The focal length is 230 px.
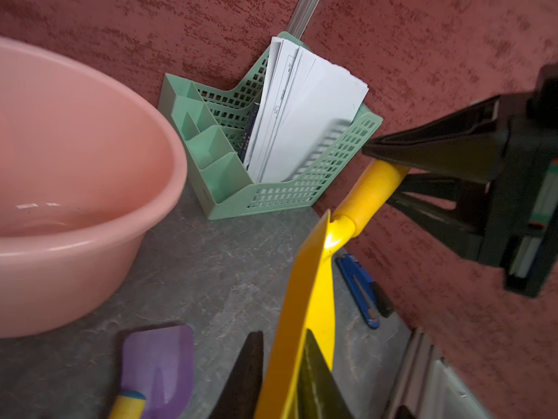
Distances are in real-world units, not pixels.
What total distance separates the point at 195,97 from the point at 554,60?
66.2 centimetres

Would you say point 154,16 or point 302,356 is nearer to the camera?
point 302,356

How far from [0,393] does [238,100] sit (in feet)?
2.12

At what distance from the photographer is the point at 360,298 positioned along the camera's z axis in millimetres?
514

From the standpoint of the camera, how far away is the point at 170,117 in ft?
1.69

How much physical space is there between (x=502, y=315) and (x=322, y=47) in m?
0.69

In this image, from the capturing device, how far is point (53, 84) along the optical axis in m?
0.23

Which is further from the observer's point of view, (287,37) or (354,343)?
(287,37)

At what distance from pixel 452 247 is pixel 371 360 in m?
0.39

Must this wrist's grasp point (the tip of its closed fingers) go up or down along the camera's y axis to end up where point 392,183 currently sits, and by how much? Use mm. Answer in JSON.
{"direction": "up", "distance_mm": 65}

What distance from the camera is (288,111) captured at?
438 mm

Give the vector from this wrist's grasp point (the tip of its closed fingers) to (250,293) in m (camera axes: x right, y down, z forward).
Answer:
(-0.047, 0.081, 0.296)

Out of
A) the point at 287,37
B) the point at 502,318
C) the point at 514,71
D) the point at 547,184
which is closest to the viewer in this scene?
the point at 547,184

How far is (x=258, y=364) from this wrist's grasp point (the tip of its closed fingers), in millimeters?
23

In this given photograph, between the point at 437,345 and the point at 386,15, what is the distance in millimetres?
706

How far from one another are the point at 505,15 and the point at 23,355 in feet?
2.58

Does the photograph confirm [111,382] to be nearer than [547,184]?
No

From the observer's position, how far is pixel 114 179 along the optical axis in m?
0.28

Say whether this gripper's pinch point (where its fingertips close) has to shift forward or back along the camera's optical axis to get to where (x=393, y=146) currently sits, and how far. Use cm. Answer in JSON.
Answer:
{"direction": "forward", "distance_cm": 4.9}

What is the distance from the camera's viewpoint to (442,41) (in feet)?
1.50

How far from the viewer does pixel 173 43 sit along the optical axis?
492 millimetres

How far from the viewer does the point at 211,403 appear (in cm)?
27.2

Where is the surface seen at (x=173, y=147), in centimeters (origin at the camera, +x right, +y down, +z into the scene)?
(-10.6, -5.8, 23.5)

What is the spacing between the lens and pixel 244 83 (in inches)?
25.26

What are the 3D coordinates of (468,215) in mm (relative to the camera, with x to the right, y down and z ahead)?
(109, 3, 135)

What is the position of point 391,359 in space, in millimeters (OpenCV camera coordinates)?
(222, 276, 465)

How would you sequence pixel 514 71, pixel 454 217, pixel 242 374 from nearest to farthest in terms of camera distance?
pixel 242 374 → pixel 454 217 → pixel 514 71
